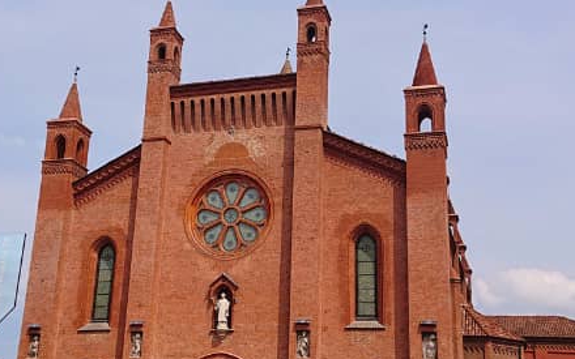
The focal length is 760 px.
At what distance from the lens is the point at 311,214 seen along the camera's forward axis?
91.6ft

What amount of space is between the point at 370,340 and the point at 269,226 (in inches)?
229

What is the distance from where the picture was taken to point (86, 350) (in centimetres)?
2913

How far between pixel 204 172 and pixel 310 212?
5031mm

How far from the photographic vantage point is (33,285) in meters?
30.6

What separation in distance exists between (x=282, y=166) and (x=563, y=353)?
20573mm

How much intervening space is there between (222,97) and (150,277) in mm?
7774

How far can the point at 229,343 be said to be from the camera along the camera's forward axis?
27.8 meters

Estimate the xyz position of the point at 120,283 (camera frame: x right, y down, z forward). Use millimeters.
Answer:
(-6584, 4128, 29795)

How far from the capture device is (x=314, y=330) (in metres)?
26.5

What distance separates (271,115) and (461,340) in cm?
1127

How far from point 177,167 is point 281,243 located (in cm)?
564

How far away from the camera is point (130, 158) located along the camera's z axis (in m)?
31.4

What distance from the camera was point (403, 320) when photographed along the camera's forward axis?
26271 mm

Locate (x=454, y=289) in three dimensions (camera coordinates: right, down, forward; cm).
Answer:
(620, 409, 2826)

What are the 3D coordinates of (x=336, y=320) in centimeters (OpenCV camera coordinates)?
(175, 503, 2693)

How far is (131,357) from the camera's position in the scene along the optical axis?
28.0 m

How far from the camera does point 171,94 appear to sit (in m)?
31.6
